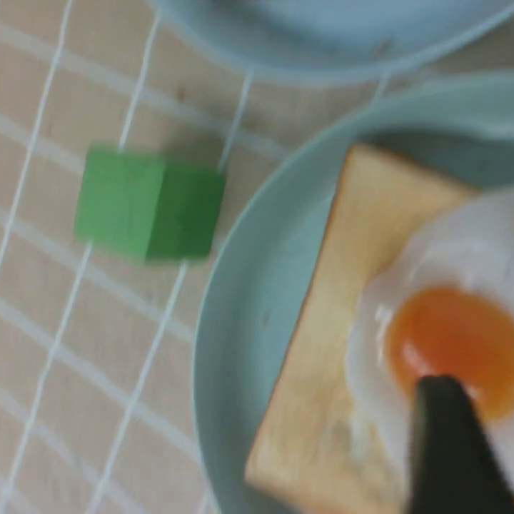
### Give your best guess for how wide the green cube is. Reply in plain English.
4.8 centimeters, roughly.

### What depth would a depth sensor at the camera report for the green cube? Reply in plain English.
Approximately 21.0 centimeters.

